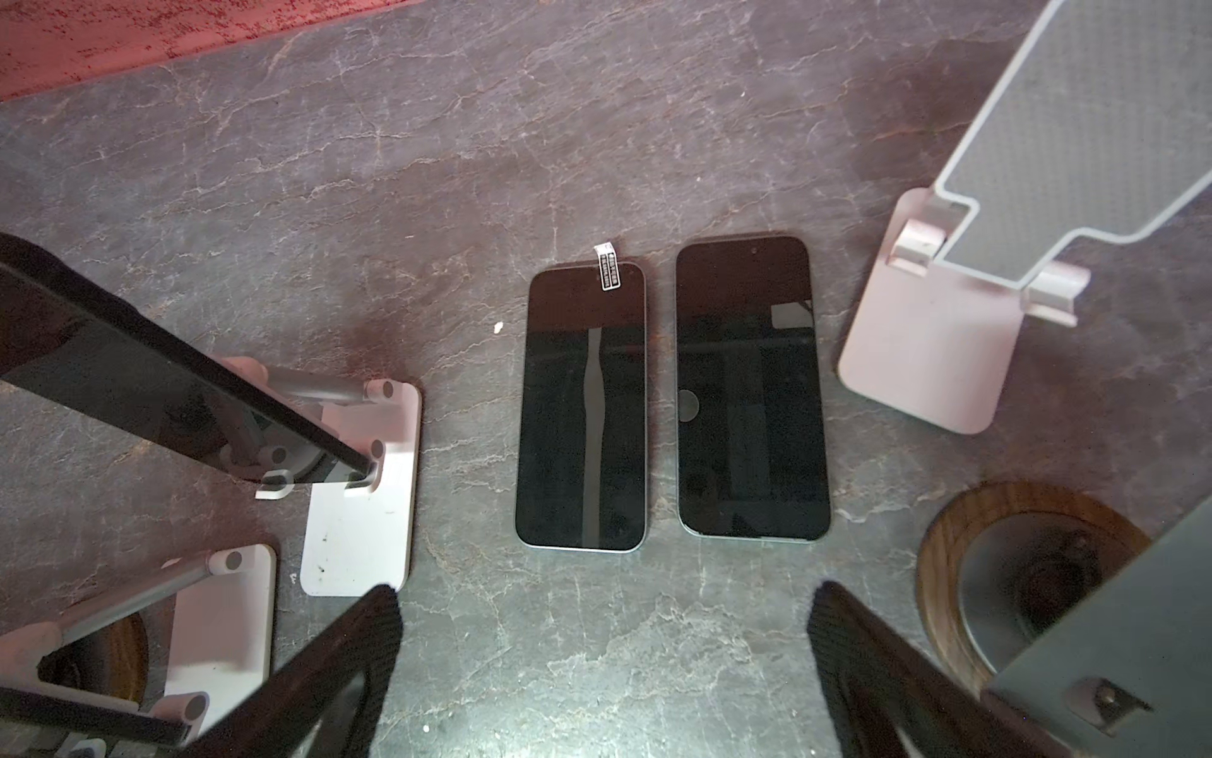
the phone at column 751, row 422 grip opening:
68 mm
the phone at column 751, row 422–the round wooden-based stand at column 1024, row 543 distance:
115 mm
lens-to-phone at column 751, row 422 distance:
212 mm
